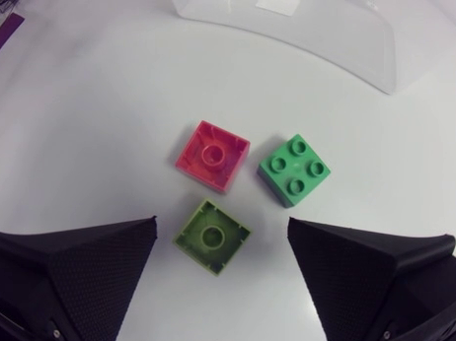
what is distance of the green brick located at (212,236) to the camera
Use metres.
0.12 m
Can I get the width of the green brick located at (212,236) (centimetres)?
3 cm
